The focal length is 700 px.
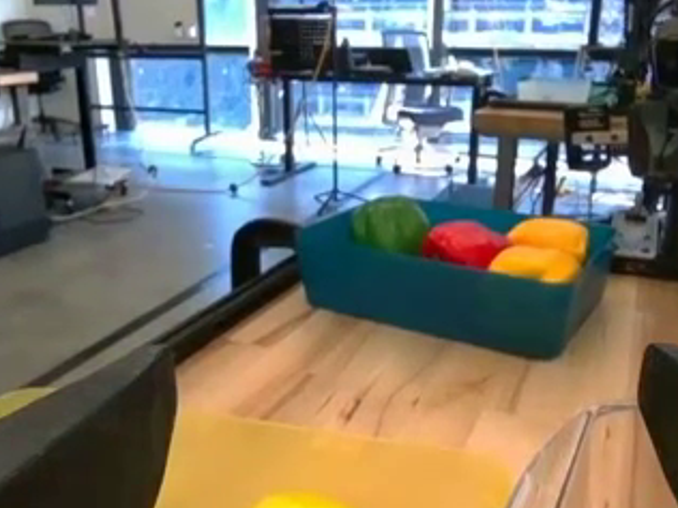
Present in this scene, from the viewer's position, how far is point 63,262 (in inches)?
130.69

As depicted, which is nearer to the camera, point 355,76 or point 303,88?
point 355,76

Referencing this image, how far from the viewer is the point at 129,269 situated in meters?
3.261

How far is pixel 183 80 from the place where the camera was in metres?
5.424

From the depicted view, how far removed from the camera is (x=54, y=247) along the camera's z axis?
352.3 centimetres

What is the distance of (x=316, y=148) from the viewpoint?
5.279m

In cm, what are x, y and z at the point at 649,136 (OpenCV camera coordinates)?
(23.7, -9.0, 52.9)

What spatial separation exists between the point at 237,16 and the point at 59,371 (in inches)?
130.34

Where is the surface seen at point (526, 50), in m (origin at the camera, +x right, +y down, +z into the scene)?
(1.195, -1.297, 4.420)

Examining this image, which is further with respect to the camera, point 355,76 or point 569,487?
point 355,76

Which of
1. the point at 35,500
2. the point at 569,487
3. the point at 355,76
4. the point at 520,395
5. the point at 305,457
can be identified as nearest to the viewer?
the point at 35,500

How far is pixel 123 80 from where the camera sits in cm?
550.6

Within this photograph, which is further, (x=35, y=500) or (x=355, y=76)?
(x=355, y=76)

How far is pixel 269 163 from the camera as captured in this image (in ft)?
17.487

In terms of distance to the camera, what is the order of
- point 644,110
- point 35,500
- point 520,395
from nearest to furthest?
point 35,500 → point 520,395 → point 644,110

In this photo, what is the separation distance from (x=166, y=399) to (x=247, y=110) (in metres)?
5.438

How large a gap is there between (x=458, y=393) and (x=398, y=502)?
0.179 metres

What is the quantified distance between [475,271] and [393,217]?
0.137m

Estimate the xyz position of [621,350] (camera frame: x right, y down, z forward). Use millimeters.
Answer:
(224, 77, 549)

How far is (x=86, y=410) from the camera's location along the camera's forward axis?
0.266 ft

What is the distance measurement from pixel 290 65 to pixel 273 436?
179.10 inches

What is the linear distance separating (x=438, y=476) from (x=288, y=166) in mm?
4909

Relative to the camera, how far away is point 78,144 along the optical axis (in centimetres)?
508.5
